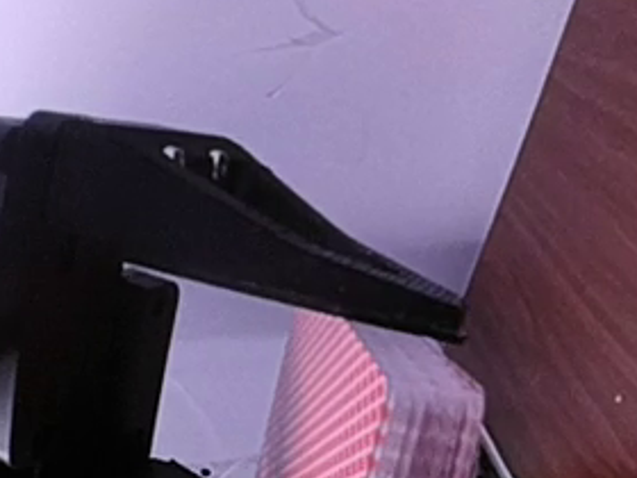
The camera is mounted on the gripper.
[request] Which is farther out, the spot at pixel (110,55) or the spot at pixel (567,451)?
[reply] the spot at pixel (110,55)
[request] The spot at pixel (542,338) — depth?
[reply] about 46.6 centimetres
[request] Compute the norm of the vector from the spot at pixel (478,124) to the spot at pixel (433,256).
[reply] about 12.0 centimetres
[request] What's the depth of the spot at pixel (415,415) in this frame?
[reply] about 10.4 centimetres
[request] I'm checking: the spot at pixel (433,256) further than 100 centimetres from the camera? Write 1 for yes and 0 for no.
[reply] 0
